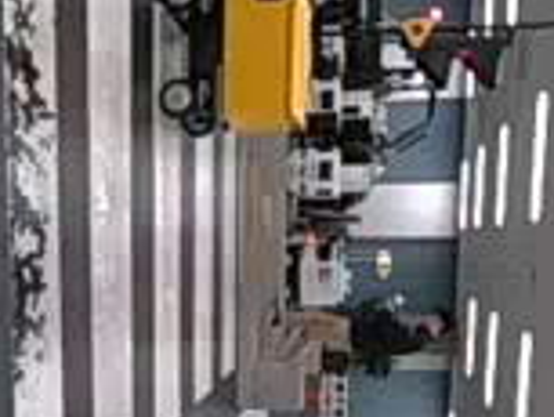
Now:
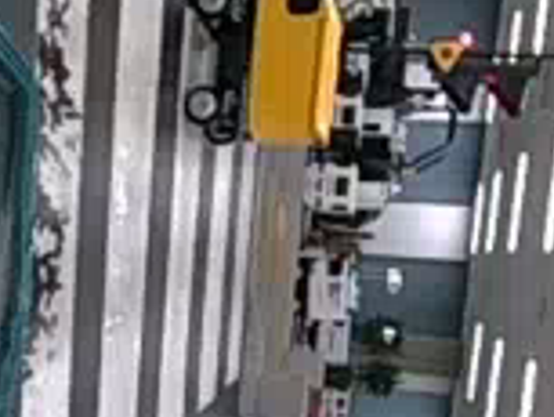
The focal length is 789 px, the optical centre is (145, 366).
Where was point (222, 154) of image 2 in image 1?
[201, 146]
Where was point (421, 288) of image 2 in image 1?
[412, 268]
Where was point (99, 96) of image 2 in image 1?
[72, 95]
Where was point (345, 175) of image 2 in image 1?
[328, 160]
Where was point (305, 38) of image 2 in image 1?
[276, 23]
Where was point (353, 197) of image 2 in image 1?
[337, 181]
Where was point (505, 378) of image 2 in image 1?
[501, 352]
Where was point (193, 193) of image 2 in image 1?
[175, 188]
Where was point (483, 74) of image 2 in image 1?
[456, 48]
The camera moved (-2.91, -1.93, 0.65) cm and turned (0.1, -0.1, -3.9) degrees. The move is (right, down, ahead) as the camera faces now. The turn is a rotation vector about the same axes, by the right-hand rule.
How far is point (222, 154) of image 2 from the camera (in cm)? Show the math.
In image 1: (201, 146)
Lens distortion: small
Corrected for the turn = (201, 146) rotated by (-0.1, 0.1, 3.9) degrees = (217, 152)
Disparity in x = 217 - 222 = -5 px, too small to triangulate
Depth ~ 503.6 cm
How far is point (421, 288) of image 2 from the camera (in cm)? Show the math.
In image 1: (412, 268)
Lens distortion: small
Corrected for the turn = (412, 268) rotated by (-0.1, 0.1, 3.9) degrees = (419, 288)
Disparity in x = 419 - 421 = -2 px, too small to triangulate
Depth ~ 1357.3 cm
